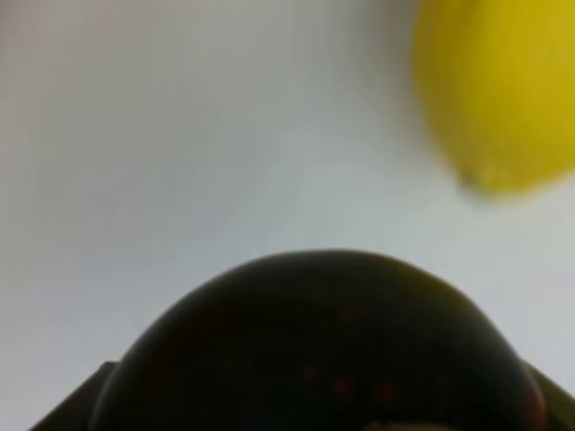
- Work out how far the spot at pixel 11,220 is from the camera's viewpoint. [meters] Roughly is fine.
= 0.20
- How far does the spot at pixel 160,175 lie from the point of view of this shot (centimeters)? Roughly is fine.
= 20
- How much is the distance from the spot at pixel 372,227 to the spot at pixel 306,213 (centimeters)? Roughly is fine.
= 2
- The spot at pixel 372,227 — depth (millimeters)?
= 201
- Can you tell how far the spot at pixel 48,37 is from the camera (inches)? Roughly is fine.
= 7
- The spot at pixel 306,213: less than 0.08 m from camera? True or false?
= False
